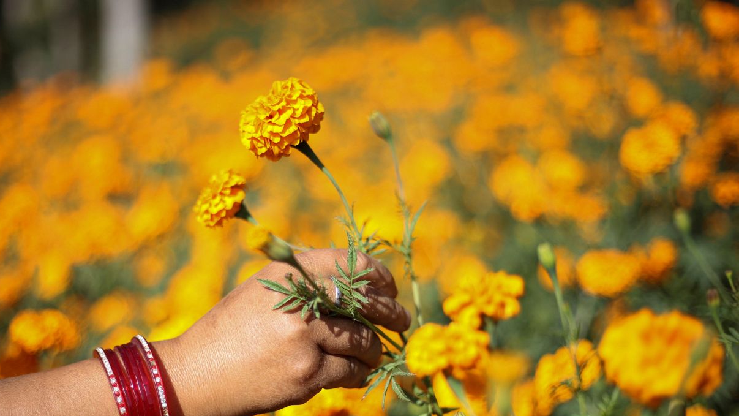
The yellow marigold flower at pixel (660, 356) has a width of 54 millimetres.
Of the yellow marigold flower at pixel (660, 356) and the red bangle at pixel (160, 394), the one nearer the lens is the yellow marigold flower.
